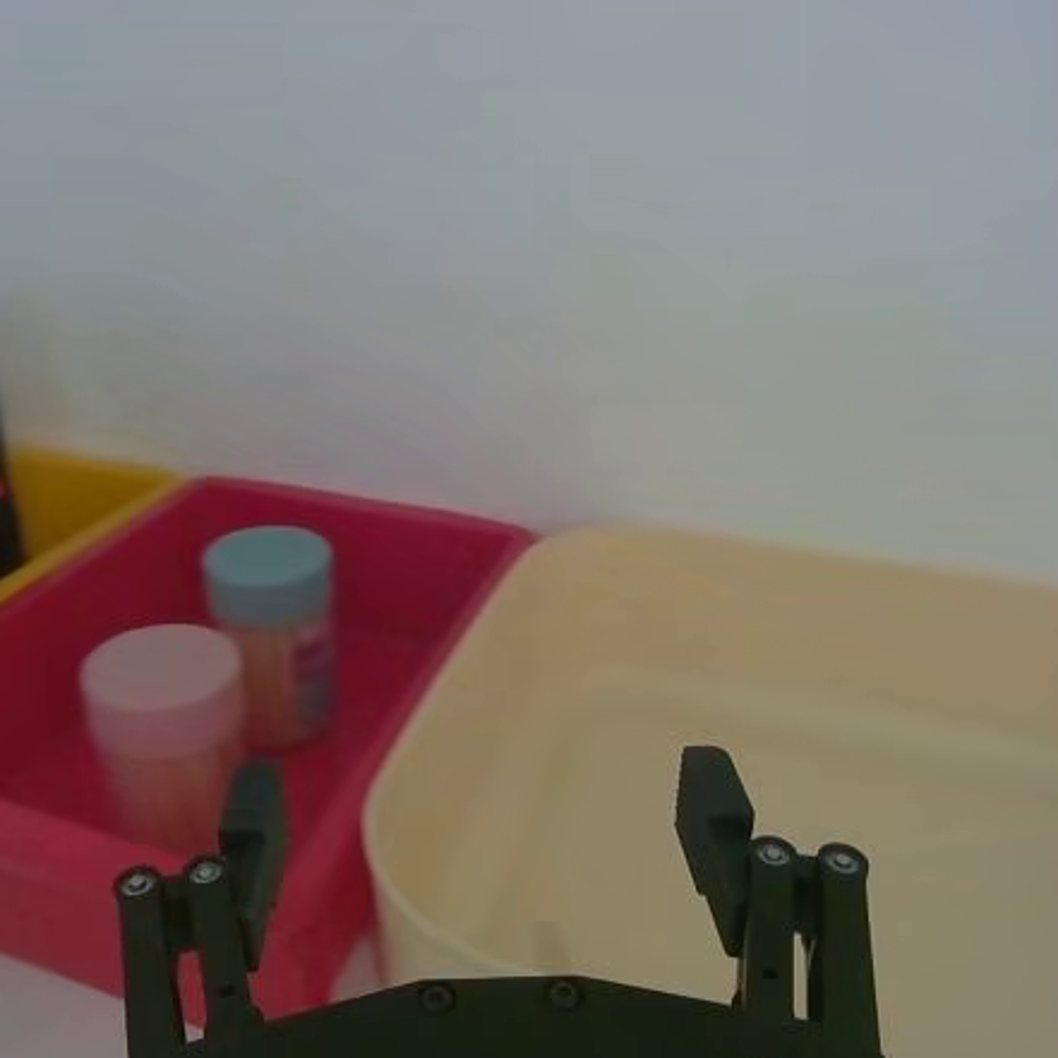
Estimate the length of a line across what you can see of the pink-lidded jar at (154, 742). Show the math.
True span ≈ 4.3 cm
Edges: (99, 746), (240, 736)
Span in pixels = √((240 - 99)² + (746 - 736)²) = 141 px
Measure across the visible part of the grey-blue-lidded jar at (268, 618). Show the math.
True span ≈ 8.9 cm
Edges: (266, 526), (272, 747)
Span in pixels = √((272 - 266)² + (747 - 526)²) = 221 px
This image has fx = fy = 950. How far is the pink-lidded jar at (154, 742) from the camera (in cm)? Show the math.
Distance = focal length × true span / span in pixels = 950 × 4.3 / 141 = 29.0 cm
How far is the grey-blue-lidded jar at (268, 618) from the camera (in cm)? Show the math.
Distance = focal length × true span / span in pixels = 950 × 8.9 / 221 = 38.3 cm
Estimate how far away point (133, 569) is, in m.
0.41
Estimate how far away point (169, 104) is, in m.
0.41
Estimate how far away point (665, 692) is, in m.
0.41
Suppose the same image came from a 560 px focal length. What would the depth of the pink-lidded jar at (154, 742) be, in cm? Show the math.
Distance = focal length × true span / span in pixels = 560 × 4.3 / 141 = 17.1 cm
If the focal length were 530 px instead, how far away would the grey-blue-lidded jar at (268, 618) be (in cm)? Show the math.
Distance = focal length × true span / span in pixels = 530 × 8.9 / 221 = 21.3 cm
